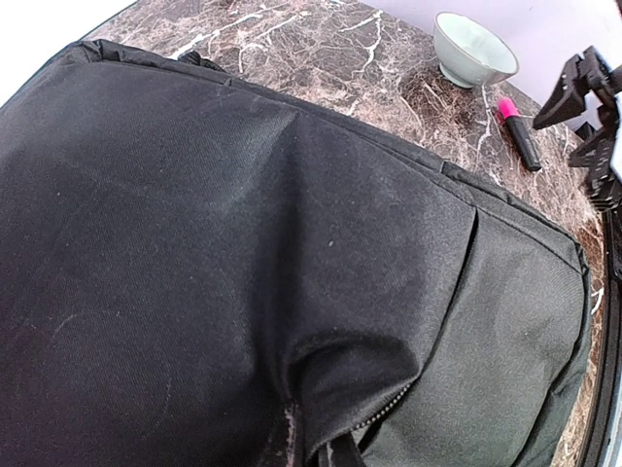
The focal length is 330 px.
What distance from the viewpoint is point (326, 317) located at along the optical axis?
0.12 meters

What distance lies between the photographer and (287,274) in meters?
0.13

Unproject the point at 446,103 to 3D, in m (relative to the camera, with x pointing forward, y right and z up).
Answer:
(0.340, 0.166, 0.151)

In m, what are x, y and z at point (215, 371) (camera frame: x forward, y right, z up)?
(0.112, -0.032, -0.049)

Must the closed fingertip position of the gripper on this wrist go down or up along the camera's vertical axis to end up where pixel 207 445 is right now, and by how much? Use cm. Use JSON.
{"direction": "down", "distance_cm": 2.2}

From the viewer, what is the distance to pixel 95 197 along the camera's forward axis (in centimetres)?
13.4

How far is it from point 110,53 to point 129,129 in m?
0.09

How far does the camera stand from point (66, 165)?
0.14 m

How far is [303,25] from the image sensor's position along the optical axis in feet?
1.18

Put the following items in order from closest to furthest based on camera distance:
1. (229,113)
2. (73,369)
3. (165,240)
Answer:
(73,369)
(165,240)
(229,113)

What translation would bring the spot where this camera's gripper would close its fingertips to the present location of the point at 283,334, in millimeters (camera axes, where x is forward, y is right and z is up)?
(24, -9, 18)

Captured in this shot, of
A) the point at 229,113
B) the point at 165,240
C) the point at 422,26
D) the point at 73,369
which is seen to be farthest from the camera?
the point at 422,26

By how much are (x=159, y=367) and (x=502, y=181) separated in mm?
347

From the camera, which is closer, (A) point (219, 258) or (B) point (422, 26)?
(A) point (219, 258)

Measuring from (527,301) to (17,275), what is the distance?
24.2 centimetres

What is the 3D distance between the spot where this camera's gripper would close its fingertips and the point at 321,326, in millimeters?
31

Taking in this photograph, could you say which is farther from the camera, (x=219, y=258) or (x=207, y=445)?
(x=219, y=258)

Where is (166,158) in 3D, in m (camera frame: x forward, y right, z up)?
(0.147, -0.064, 0.036)

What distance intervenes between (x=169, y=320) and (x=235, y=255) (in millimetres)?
37

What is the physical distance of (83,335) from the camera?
0.348 feet

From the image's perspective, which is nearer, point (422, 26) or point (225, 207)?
point (225, 207)

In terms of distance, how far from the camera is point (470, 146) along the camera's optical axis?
0.32 m

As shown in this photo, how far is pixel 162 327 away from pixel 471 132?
13.95 inches

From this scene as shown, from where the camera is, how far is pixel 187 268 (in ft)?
0.42

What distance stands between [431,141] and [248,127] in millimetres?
219

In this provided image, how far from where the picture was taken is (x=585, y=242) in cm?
30.0

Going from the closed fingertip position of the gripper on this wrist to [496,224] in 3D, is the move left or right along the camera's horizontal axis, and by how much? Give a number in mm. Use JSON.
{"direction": "right", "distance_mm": 98}
